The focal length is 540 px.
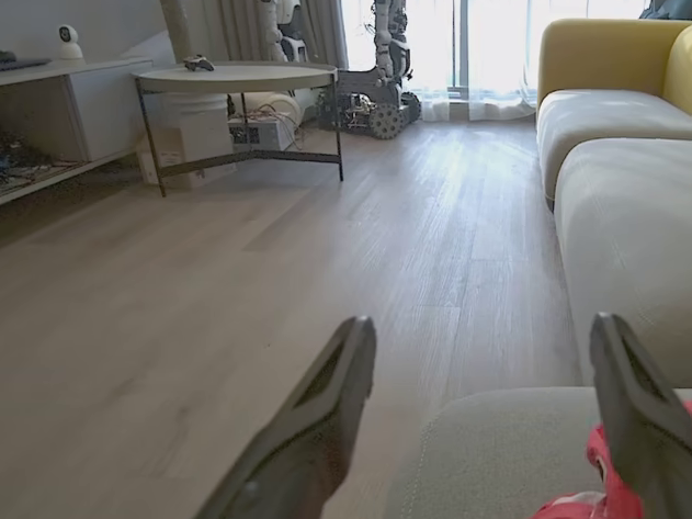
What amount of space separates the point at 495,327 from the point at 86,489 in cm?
82.6

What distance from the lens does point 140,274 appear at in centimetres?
175.6

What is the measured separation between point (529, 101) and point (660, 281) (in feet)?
10.35

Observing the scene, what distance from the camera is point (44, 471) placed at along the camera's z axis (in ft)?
3.43

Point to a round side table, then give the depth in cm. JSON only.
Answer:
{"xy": [239, 81], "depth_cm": 225.4}

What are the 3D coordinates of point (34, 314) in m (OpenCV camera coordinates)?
(-0.767, 0.137, 1.596)

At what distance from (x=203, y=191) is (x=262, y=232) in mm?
630

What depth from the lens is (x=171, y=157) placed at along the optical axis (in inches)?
97.74

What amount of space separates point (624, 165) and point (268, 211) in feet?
4.46

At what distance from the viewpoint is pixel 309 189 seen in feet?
7.98

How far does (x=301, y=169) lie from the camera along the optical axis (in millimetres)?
2725

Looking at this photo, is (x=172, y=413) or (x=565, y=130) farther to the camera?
(x=565, y=130)

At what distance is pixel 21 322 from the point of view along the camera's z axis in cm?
155.7

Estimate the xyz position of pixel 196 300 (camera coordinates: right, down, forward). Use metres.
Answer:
(-0.377, 0.106, 1.570)

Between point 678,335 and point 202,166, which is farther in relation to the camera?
point 202,166

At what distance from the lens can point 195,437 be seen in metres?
1.07

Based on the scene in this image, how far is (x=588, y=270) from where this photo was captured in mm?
930
